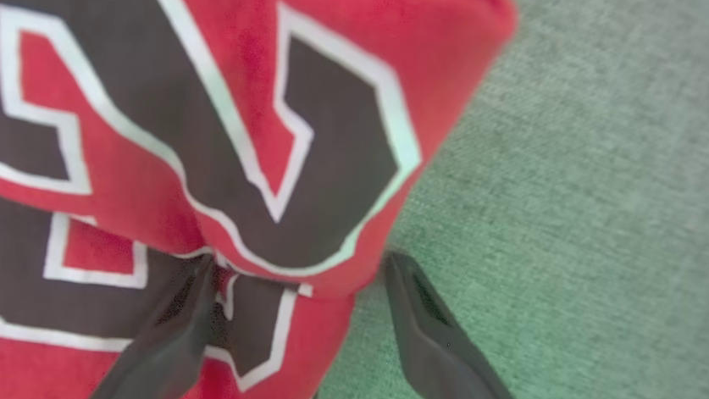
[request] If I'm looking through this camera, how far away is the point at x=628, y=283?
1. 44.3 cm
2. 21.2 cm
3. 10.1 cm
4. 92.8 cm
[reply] 3. 10.1 cm
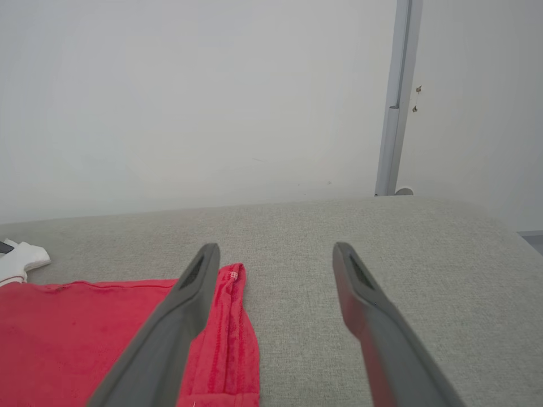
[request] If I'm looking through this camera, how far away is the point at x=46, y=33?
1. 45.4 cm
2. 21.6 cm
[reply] 1. 45.4 cm
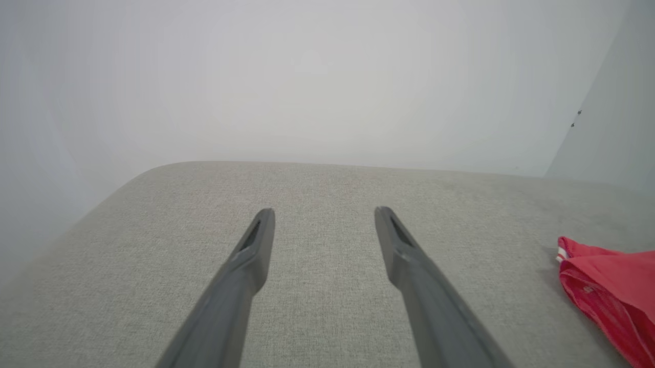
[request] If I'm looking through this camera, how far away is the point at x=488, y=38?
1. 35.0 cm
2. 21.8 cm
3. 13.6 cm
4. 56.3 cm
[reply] 4. 56.3 cm
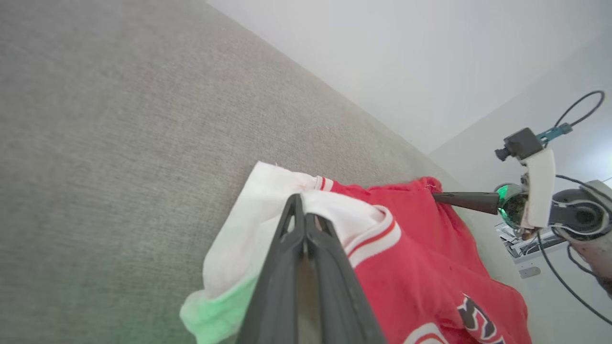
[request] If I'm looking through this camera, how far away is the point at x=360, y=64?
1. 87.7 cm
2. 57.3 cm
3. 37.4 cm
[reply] 2. 57.3 cm
